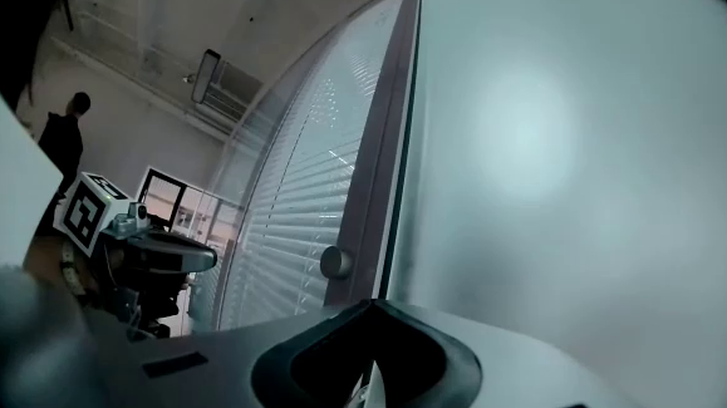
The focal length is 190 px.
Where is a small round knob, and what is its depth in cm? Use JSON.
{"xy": [337, 259], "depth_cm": 17.8}
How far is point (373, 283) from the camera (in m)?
0.16
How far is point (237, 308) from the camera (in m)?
0.36
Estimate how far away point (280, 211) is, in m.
0.36
